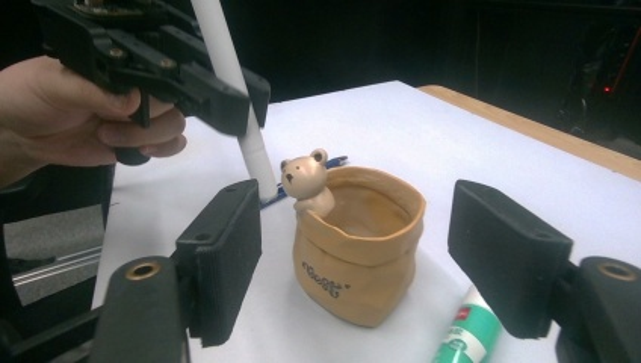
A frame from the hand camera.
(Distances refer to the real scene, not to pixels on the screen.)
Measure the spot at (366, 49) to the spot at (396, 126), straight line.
35.8 in.
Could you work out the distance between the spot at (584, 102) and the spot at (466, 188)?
83.3 in.
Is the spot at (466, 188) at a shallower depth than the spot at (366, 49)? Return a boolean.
True
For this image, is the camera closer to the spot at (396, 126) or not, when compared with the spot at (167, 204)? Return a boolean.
False
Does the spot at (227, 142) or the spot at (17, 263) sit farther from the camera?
The spot at (17, 263).
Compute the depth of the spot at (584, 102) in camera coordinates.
66.6 in.
